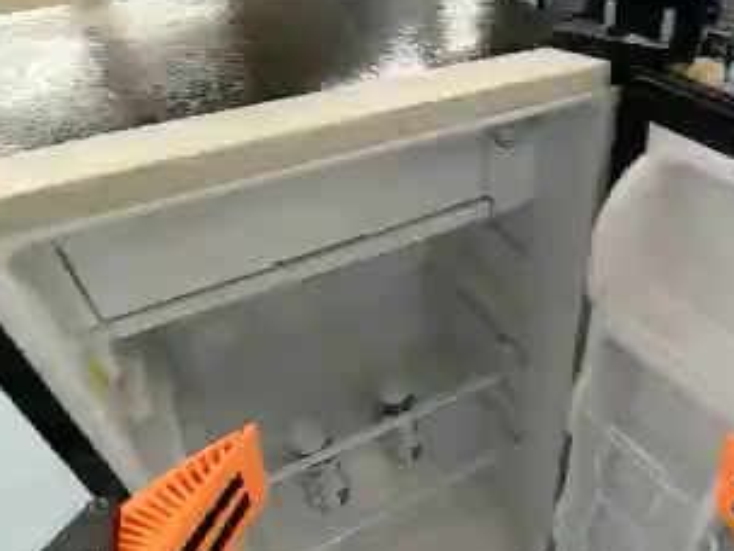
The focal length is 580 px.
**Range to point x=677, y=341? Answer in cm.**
approximately 39.3 cm

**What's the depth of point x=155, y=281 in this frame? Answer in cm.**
approximately 43.9 cm

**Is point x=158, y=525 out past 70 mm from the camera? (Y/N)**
Y

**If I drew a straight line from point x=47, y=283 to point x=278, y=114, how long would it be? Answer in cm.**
approximately 17.2 cm

